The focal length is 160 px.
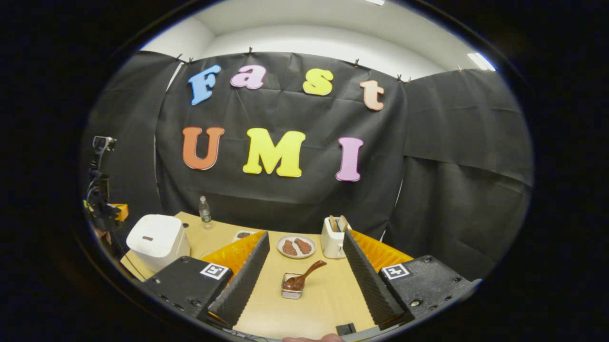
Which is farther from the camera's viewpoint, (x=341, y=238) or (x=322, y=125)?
(x=322, y=125)

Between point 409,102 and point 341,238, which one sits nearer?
point 341,238

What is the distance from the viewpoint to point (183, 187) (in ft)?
2.46

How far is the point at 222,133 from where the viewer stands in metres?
0.80

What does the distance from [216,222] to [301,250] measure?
1.868ft

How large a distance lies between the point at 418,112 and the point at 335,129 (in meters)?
0.66

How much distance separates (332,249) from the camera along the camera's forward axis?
0.62 meters

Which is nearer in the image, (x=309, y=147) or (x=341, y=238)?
(x=341, y=238)

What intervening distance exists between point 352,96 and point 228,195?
3.601ft

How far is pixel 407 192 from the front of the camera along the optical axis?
898mm

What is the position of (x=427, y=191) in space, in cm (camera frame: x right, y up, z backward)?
(75.3, -11.6, -72.1)

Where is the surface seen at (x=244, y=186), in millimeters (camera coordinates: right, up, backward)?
(-377, -85, -881)

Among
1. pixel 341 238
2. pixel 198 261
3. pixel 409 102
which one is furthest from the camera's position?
pixel 409 102

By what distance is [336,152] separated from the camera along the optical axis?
91.9cm

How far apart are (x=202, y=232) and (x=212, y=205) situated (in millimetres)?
232

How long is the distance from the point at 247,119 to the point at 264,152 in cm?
26.3

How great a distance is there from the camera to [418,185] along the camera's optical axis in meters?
0.81

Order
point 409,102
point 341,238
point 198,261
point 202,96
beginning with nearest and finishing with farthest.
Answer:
1. point 198,261
2. point 341,238
3. point 202,96
4. point 409,102

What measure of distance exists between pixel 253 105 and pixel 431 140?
115.4 cm

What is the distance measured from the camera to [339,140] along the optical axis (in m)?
0.91

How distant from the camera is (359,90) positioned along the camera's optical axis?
871 mm

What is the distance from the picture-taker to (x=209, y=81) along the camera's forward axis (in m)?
0.71

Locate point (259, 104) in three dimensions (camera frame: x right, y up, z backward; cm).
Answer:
(-29.2, 49.7, -82.7)
